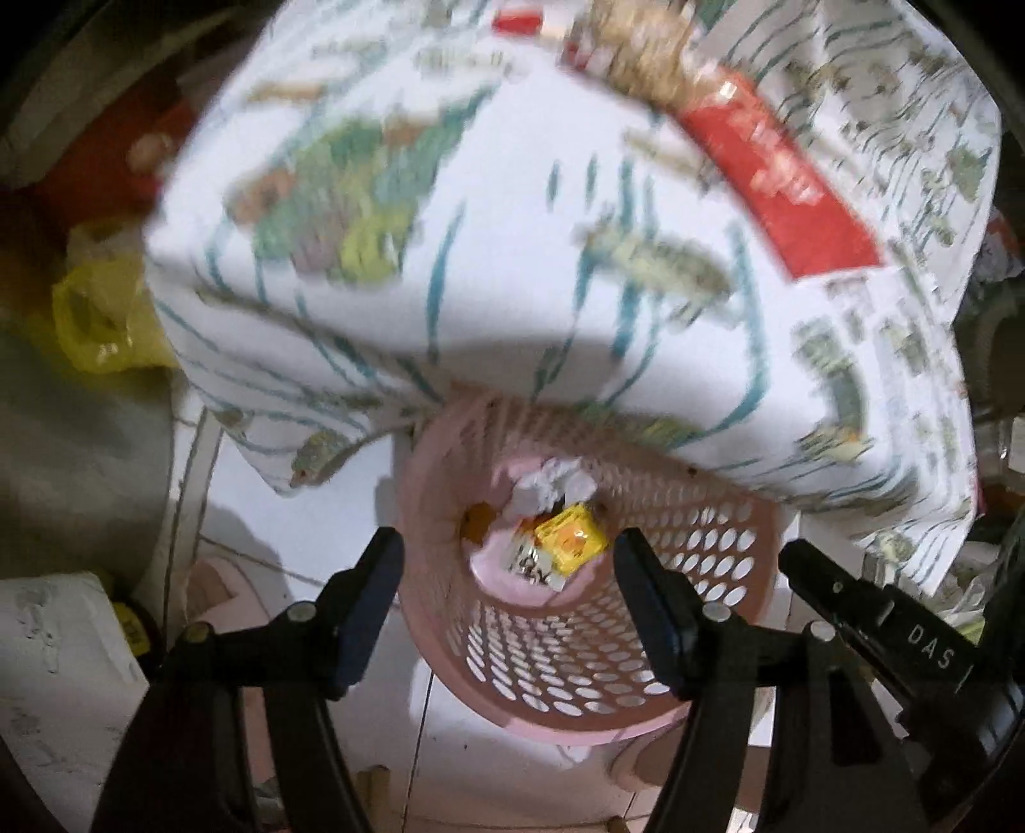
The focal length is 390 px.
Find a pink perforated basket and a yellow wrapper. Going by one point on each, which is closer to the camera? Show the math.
Pink perforated basket: pixel (737, 539), depth ≈ 24.7 cm
Yellow wrapper: pixel (571, 542), depth ≈ 38.0 cm
Depths: 24.7 < 38.0
Closer to the camera: pink perforated basket
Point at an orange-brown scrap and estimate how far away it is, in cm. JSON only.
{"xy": [478, 516], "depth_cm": 38.8}
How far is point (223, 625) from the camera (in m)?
0.273
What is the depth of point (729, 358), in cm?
9.4
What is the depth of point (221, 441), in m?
0.362
